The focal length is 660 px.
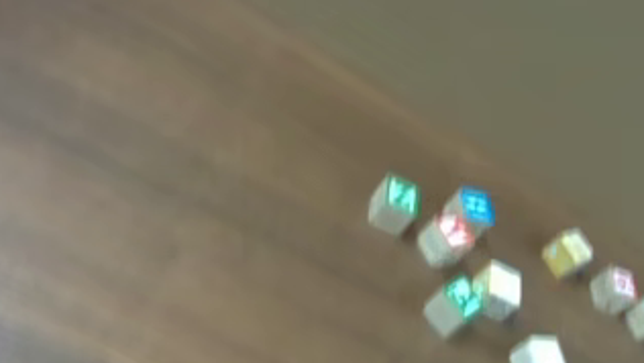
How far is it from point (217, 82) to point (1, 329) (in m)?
0.260

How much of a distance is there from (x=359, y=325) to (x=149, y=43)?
0.920ft

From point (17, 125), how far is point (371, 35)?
0.305 meters

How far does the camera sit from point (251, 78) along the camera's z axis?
1.917 feet

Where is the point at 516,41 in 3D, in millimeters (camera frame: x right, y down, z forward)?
(174, -125, 582)

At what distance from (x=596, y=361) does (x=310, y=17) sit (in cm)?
40.4

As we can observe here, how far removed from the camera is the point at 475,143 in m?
0.657

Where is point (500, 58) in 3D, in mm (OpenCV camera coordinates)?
(163, -112, 596)

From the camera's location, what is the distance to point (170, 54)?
0.561 metres

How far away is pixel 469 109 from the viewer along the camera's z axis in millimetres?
637

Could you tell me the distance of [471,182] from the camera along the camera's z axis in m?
0.619

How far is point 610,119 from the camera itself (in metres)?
0.596

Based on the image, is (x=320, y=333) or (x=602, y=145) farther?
(x=602, y=145)

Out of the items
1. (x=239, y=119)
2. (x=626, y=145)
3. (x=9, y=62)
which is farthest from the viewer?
(x=626, y=145)

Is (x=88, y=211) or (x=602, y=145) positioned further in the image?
(x=602, y=145)

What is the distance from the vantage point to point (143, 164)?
1.579ft

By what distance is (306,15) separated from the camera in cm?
63.3

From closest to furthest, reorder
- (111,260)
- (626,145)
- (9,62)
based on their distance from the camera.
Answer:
(111,260), (9,62), (626,145)

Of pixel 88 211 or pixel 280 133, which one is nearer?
pixel 88 211

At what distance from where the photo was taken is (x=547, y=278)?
0.580 m

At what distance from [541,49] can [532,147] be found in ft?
0.345

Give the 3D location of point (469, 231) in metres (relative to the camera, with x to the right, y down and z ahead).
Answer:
(0.123, 0.041, 0.538)

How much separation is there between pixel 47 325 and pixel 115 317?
0.114 feet
